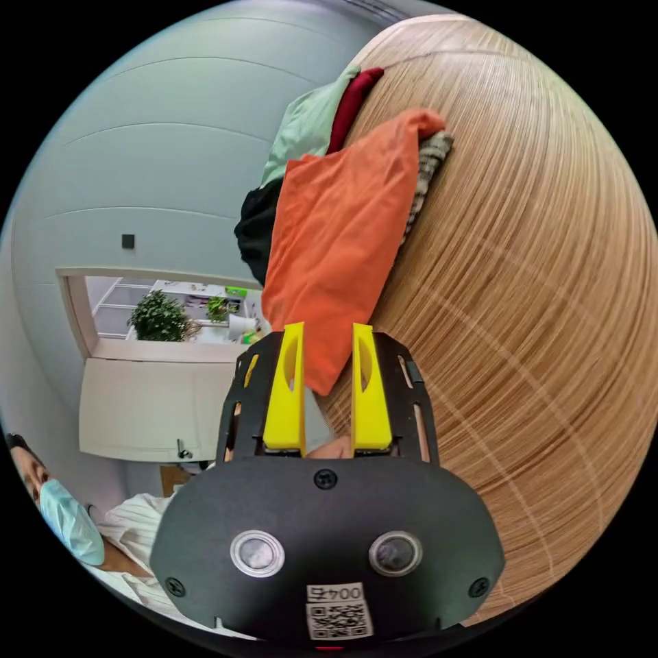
the spot at (470, 229) distance to camera ... 12.1 centimeters
nearest pick (the spot at (427, 489), the spot at (163, 301)) ... the spot at (427, 489)
Distance (the spot at (210, 195), the spot at (281, 415)) ... 122.4 centimeters
viewer distance to the spot at (210, 195) ... 75.7 centimeters
viewer distance to the spot at (308, 217) ... 26.2 centimeters
deeper object, the spot at (281, 415) vs the spot at (216, 347) ... the spot at (216, 347)
